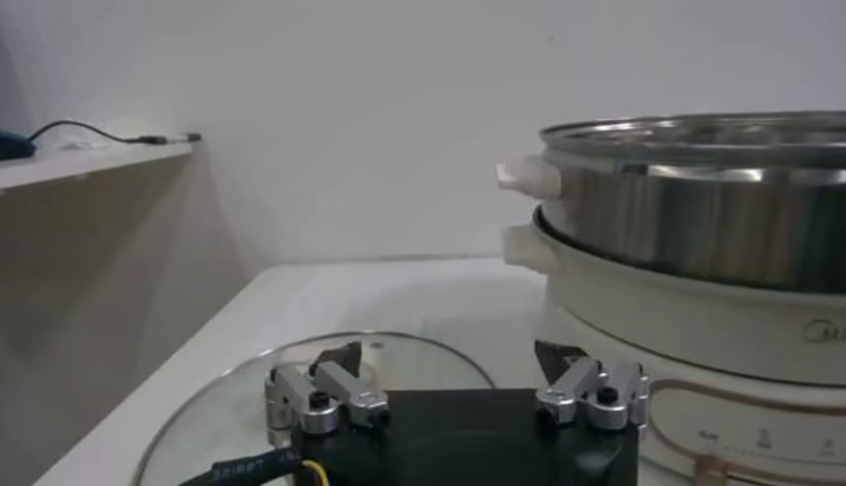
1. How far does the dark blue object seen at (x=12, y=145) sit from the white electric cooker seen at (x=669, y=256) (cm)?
around 66.5 cm
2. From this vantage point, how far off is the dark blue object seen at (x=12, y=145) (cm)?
around 48.8 cm
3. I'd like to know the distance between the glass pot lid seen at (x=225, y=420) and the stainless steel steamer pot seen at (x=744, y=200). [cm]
around 40.4 cm
